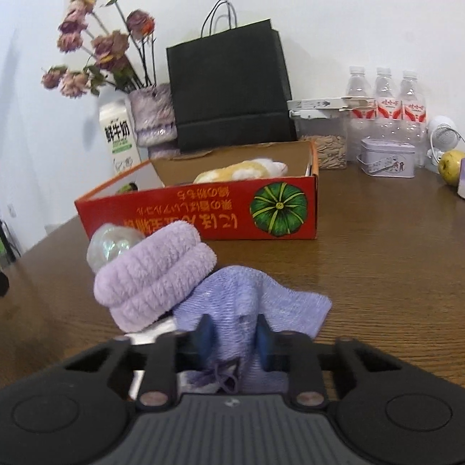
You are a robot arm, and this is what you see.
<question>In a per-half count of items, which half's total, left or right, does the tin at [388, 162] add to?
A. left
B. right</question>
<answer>B.</answer>
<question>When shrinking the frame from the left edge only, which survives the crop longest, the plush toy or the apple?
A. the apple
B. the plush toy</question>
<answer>A.</answer>
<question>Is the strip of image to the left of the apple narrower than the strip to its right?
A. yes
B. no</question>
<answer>B.</answer>
